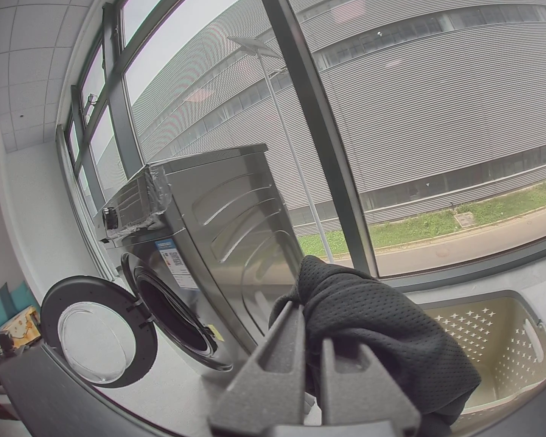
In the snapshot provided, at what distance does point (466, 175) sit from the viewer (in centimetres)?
53.7

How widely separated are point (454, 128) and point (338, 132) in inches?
18.76

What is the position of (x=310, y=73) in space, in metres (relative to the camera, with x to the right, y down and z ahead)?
(0.118, -0.516, 0.576)

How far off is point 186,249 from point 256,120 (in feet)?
2.394

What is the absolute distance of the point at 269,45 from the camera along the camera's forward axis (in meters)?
0.681

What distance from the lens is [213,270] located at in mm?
378

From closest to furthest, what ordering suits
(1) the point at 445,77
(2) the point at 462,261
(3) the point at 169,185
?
(3) the point at 169,185 < (1) the point at 445,77 < (2) the point at 462,261

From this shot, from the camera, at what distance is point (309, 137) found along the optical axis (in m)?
0.767

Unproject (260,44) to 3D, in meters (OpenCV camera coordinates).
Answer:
(-0.090, -0.780, 0.690)

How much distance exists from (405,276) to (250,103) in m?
1.135

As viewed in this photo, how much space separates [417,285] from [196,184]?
3.206ft

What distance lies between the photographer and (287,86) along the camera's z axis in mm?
723

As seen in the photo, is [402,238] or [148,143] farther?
[148,143]

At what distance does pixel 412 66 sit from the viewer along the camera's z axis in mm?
474

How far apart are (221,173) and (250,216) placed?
0.423 feet

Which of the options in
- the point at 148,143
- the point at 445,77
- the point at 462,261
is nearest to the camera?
the point at 445,77

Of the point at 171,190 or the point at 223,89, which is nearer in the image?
the point at 171,190

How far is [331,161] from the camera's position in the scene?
0.645m

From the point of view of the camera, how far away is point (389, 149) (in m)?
0.656

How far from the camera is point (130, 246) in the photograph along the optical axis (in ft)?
1.476

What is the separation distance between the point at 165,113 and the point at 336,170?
3.978 ft

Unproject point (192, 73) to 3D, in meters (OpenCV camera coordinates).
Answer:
(-0.499, -0.809, 0.930)

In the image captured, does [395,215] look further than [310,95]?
Yes
